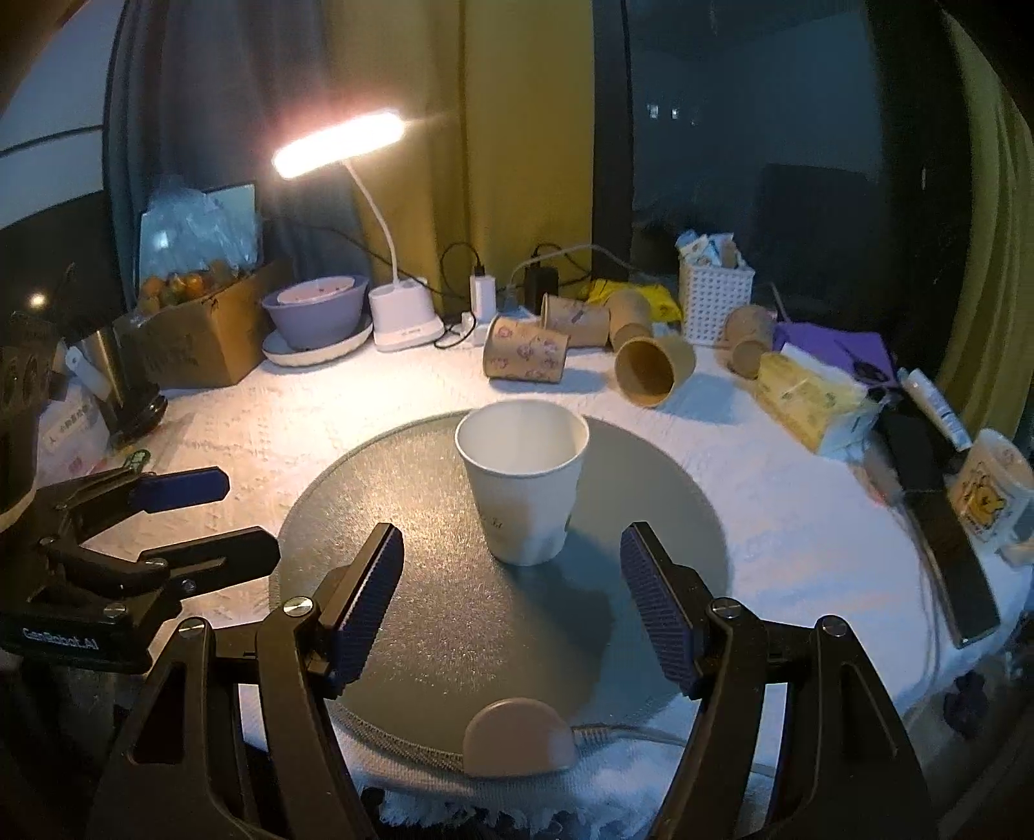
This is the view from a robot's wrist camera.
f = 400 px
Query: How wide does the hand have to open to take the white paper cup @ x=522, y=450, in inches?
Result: approximately 2.3 in
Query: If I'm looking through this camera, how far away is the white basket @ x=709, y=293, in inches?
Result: approximately 18.6 in
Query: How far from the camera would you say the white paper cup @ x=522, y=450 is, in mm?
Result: approximately 242 mm
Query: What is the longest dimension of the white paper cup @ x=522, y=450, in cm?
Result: approximately 9.7 cm
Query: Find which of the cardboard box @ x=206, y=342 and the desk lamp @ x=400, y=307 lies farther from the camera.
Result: the desk lamp
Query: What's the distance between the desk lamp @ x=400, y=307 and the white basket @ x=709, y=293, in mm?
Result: approximately 437 mm
